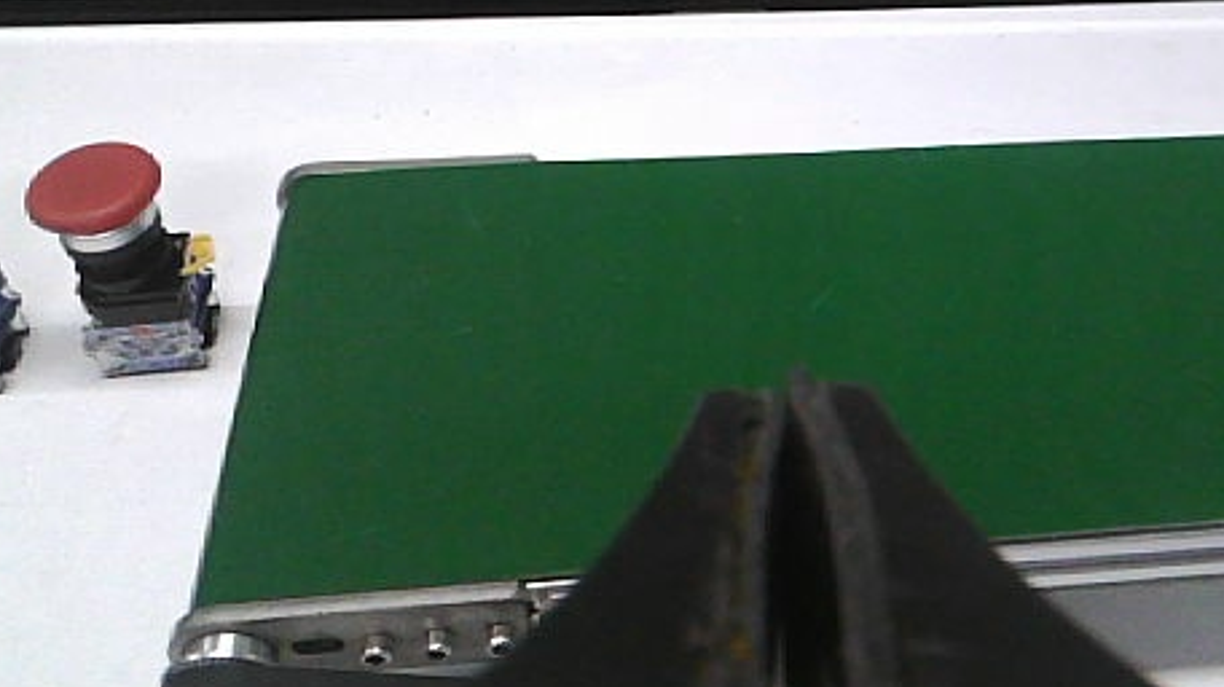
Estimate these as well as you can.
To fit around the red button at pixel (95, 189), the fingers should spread 0.038 m.
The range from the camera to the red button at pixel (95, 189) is 0.402 m.
